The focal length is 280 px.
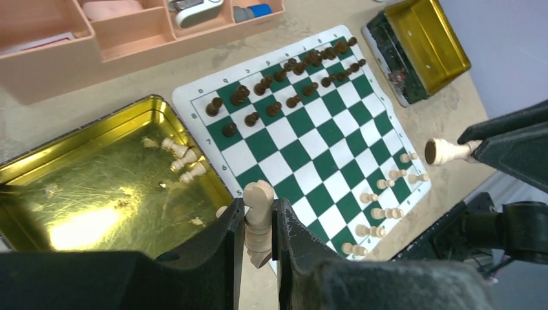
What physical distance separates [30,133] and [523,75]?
0.860 meters

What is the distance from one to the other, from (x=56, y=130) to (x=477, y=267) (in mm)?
671

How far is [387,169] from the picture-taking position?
1.527 feet

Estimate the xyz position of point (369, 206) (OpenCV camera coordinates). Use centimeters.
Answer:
(14.3, 7.6, 43.6)

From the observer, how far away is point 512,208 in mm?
424

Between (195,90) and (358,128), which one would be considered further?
(358,128)

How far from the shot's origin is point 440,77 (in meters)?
0.563

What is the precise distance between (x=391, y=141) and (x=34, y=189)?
48.6cm

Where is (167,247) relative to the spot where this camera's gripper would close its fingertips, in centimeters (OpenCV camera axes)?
(-11.4, 7.4, 15.6)

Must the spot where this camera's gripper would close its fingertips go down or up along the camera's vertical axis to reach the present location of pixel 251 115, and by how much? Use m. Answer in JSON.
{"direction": "up", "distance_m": 0.078}

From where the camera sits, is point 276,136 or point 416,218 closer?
point 276,136

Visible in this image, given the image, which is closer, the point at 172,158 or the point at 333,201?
the point at 172,158

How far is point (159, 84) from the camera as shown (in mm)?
334

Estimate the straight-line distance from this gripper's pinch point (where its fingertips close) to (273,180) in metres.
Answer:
0.225

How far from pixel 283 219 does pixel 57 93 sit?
0.302 metres

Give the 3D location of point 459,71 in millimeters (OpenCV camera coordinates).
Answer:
(357, -170, 541)

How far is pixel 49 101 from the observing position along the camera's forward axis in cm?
28.4

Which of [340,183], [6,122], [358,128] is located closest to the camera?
[6,122]

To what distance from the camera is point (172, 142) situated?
0.315 meters

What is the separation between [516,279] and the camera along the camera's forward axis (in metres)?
0.549

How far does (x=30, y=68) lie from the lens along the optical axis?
23.2 cm

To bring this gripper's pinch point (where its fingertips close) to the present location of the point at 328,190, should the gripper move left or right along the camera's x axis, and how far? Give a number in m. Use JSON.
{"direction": "right", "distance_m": 0.082}

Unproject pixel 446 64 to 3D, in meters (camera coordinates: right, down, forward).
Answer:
(0.344, -0.191, 0.562)

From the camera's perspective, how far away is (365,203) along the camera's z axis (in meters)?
0.432

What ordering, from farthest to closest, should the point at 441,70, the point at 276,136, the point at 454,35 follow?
the point at 441,70 > the point at 454,35 > the point at 276,136

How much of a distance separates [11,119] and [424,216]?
1.904 ft

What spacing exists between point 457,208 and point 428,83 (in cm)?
24.8
